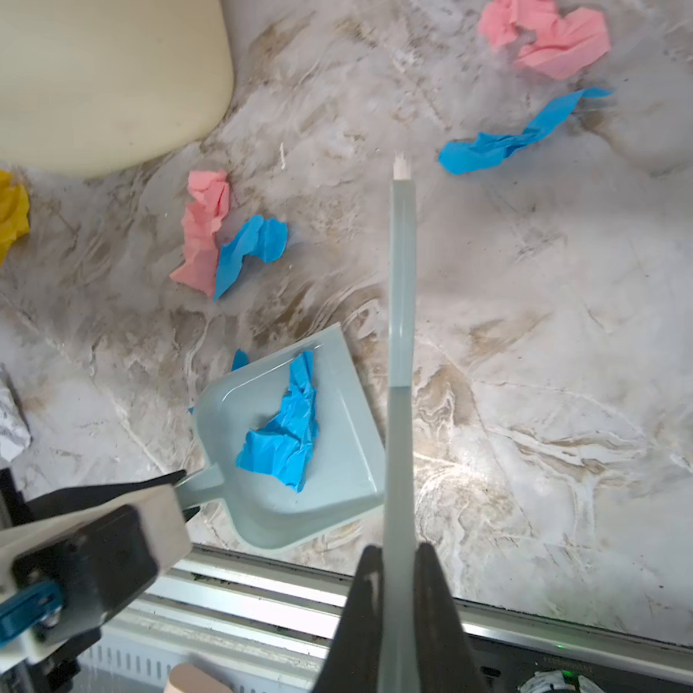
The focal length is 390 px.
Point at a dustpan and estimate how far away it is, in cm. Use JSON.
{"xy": [277, 518], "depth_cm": 29.3}
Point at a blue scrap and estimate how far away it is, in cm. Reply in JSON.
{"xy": [277, 451], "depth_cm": 27.8}
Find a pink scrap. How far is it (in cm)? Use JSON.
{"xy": [208, 186], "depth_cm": 28.9}
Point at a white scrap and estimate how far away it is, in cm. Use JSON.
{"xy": [8, 436], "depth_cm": 36.4}
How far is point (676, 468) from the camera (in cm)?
26.0
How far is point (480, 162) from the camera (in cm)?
25.4
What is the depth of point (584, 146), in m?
0.252
